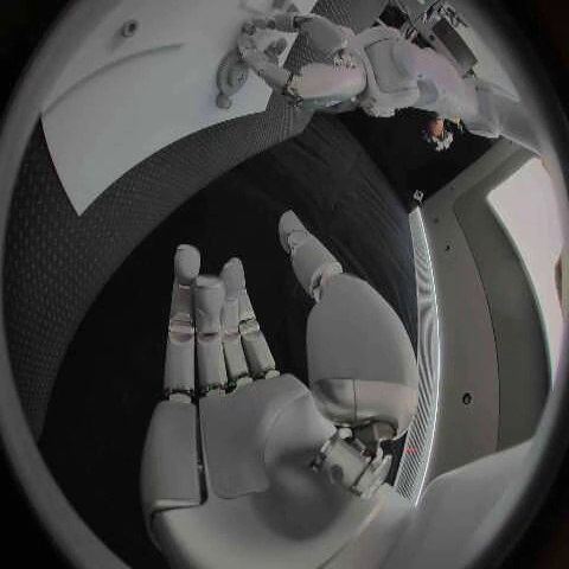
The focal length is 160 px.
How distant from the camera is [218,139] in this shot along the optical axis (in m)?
0.247

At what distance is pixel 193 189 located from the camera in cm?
28.5

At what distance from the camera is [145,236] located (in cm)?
22.8

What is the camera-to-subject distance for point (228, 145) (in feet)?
0.943

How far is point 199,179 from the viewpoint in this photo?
0.283m

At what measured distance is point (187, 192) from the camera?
0.903 ft

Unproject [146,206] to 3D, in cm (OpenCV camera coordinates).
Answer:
(-21.5, -9.9, 19.2)

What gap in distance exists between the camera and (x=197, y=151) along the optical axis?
22.2 centimetres

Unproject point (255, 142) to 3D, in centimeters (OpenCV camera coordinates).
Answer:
(-6.9, -31.8, 38.2)

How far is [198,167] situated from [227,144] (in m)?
0.079

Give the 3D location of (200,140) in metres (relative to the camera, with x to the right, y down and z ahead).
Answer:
(-0.135, -0.196, 0.212)

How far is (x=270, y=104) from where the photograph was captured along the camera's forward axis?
11.76 inches

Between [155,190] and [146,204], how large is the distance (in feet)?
0.078

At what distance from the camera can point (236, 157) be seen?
13.81 inches
